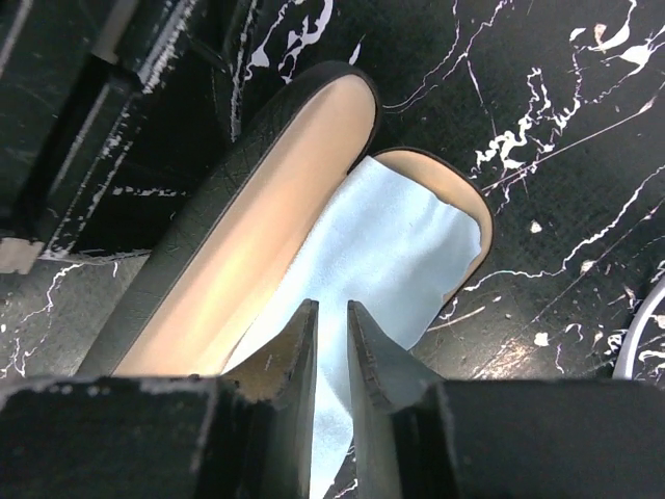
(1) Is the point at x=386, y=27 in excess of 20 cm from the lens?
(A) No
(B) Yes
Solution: (A) No
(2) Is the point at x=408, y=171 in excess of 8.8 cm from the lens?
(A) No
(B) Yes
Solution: (B) Yes
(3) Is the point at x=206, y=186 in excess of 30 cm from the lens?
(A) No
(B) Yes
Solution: (A) No
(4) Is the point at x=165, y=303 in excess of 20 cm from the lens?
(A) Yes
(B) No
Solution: (B) No
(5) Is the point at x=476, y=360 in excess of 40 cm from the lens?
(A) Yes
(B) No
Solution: (B) No
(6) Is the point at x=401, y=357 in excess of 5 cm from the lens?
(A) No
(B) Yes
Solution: (B) Yes
